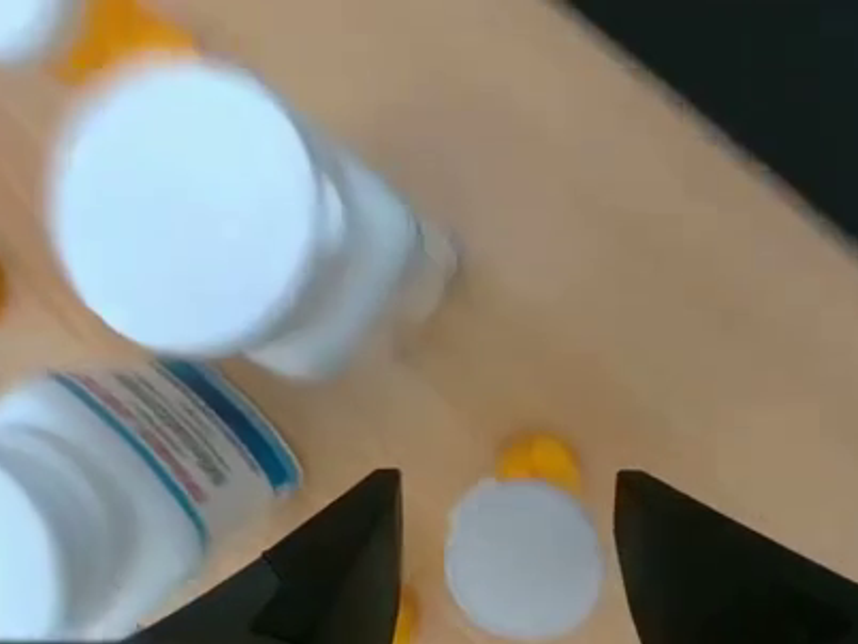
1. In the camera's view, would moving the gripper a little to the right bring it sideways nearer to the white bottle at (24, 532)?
no
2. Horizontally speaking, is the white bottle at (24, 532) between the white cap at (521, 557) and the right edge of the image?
no
